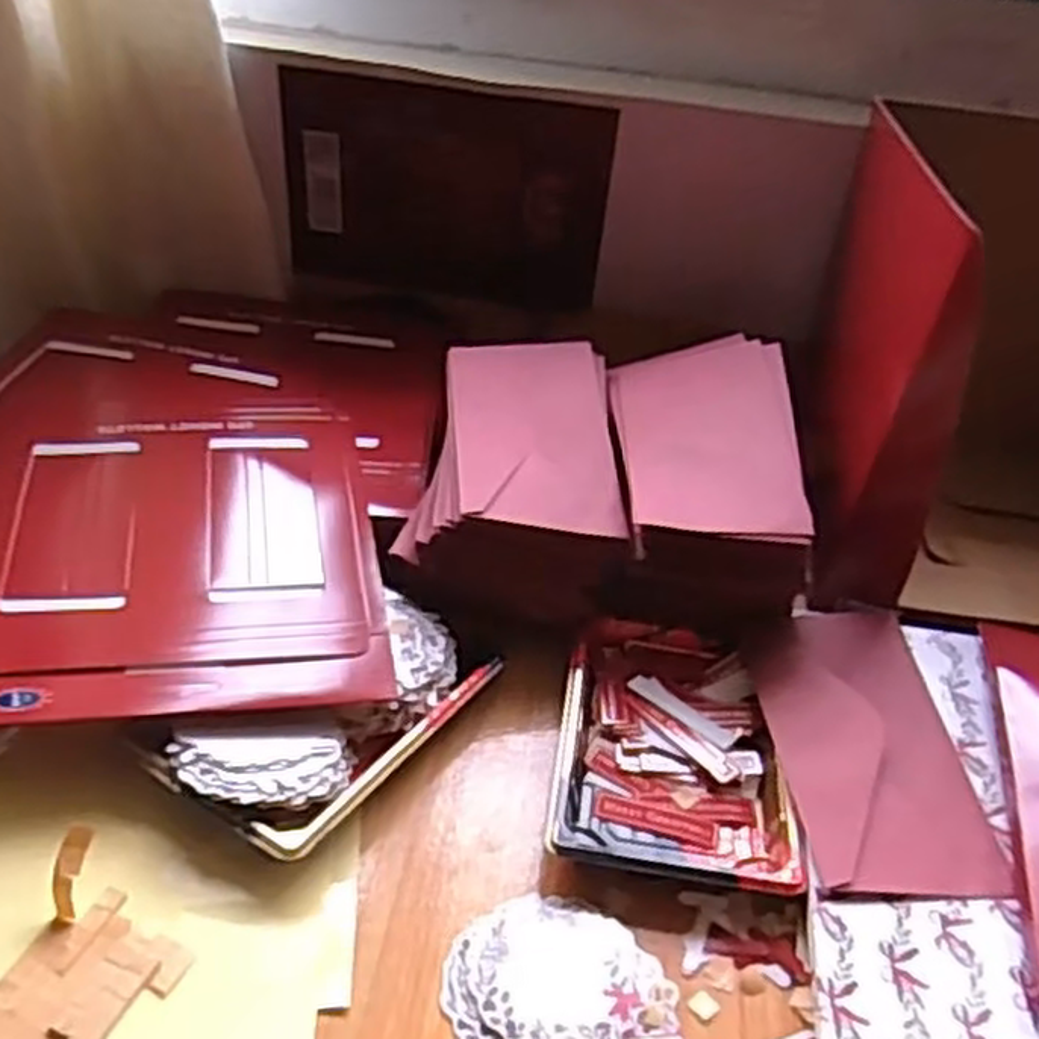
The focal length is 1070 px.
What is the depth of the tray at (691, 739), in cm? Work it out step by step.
Endpoints: (678, 627), (679, 879)
True span ≈ 12.4 cm
Span in the image = sqrt((679 - 678)^2 + (879 - 627)^2) = 252 px
Distance from the camera = focal length * true span / span in the image = 1070 * 12.4 / 252 = 52.7 cm
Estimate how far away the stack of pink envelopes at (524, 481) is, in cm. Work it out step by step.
Endpoints: (526, 343), (526, 619)
True span ≈ 16.2 cm
Span in the image = 619 - 343 = 276 px
Distance from the camera = focal length * true span / span in the image = 1070 * 16.2 / 276 = 62.8 cm
